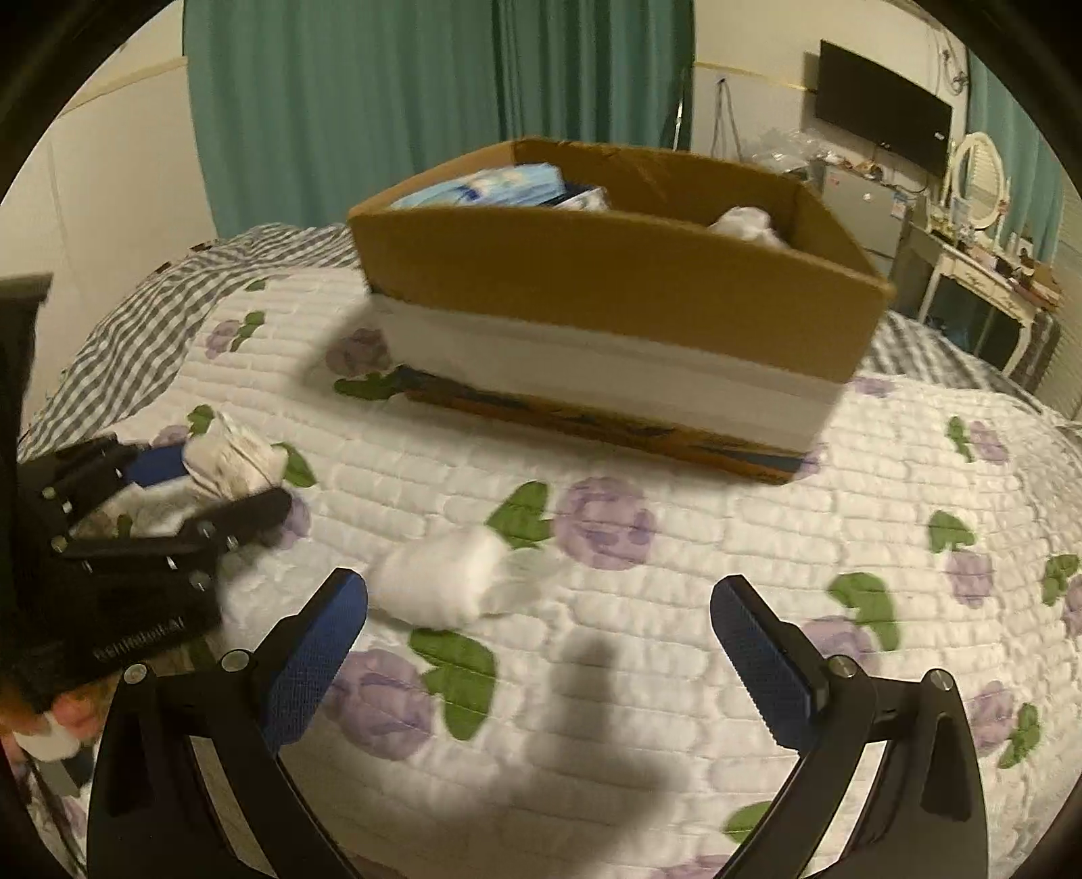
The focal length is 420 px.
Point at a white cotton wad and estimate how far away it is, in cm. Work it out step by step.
Location: (464, 575)
Edges: (451, 530), (475, 620)
Size in the image = sqrt((475 - 451)^2 + (620 - 530)^2) = 93 px
Actual size ≈ 3.2 cm
Depth = focal length * actual size / size in the image = 420 * 3.2 / 93 = 14.5 cm
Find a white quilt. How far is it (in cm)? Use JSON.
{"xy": [587, 733], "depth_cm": 11.6}
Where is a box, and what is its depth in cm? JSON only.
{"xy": [629, 324], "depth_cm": 13.8}
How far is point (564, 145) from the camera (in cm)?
23.3
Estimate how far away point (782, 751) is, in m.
0.10
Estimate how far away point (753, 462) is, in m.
0.17
